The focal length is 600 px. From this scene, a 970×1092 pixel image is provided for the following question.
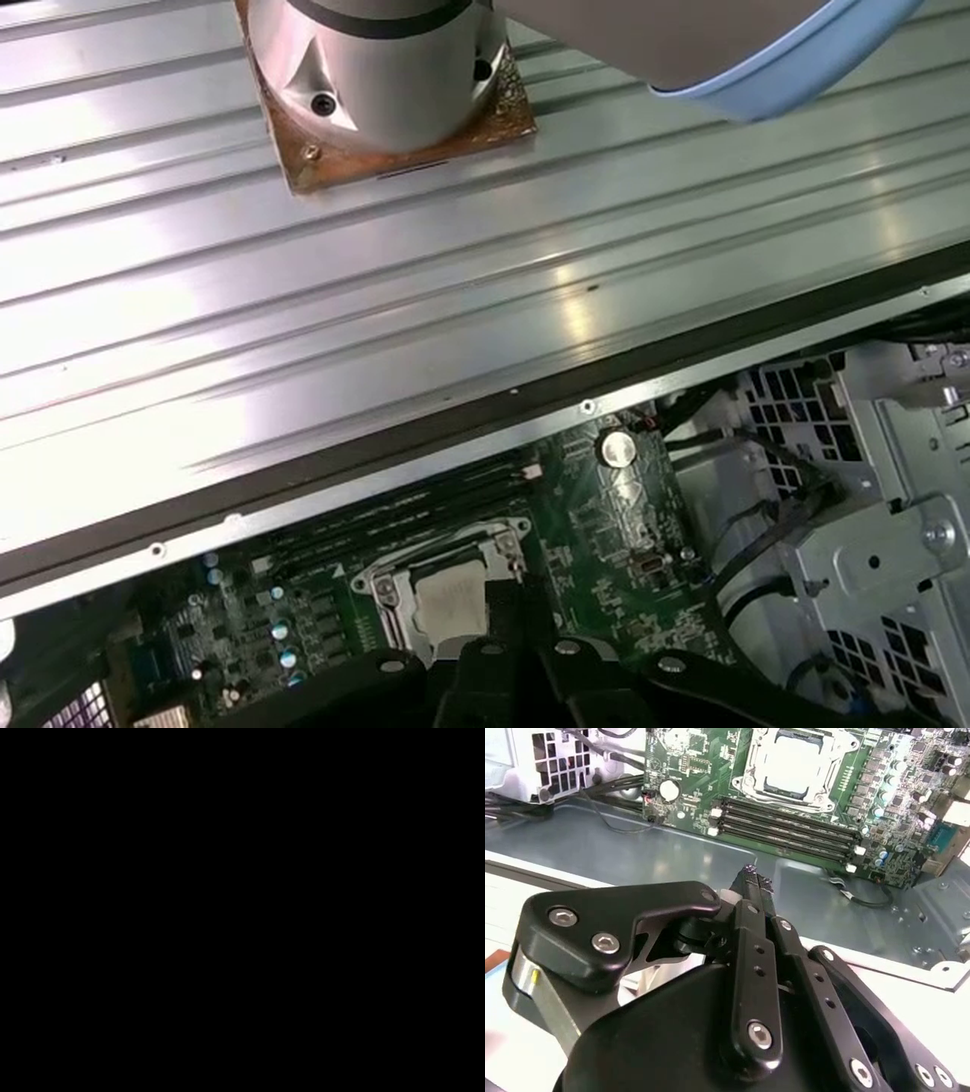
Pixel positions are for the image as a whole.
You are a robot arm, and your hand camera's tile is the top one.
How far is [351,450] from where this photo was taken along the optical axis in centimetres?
18.4

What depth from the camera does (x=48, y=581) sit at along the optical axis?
6.67 inches

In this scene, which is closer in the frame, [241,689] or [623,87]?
[241,689]

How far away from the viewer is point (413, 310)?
0.368 metres

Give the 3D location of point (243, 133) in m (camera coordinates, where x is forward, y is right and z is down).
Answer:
(0.364, -0.145, -0.144)

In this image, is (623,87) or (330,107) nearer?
(330,107)

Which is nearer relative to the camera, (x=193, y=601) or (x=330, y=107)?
(x=193, y=601)

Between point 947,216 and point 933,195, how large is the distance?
18 millimetres

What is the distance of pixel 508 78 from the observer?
1.245ft

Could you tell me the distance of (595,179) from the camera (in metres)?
0.394

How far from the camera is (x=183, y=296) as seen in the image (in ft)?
1.146

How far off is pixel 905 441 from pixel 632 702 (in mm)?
268

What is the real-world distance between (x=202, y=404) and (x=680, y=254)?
31.3 centimetres

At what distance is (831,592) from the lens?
0.276m

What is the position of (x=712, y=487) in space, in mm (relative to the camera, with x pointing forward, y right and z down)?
(372, 144, 73)

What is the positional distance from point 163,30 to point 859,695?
1.893 feet

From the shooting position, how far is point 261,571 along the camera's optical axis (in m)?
0.305
